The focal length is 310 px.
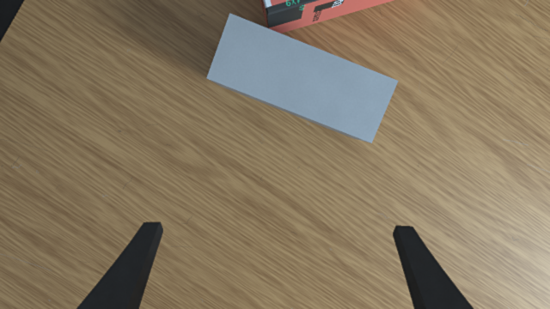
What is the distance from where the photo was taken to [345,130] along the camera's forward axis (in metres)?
0.171

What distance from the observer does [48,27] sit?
207 mm

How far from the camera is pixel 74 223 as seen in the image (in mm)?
223

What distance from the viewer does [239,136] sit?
215 millimetres

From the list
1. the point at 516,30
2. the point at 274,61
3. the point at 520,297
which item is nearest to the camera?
the point at 274,61

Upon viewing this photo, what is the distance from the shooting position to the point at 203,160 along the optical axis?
8.53 inches

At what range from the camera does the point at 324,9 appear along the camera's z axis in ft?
0.590

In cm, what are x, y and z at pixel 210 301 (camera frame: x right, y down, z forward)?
(-4.7, 10.7, 22.8)

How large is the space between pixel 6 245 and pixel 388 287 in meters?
0.276

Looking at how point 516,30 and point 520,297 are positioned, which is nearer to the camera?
point 516,30

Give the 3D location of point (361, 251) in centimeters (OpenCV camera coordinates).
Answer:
(6.1, 6.9, 22.3)

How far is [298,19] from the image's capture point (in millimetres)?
186

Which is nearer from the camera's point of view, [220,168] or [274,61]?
[274,61]

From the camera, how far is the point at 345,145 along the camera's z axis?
21.5 cm

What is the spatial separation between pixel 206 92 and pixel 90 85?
7.8cm

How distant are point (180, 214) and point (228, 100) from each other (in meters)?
0.087

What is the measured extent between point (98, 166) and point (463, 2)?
0.879 ft

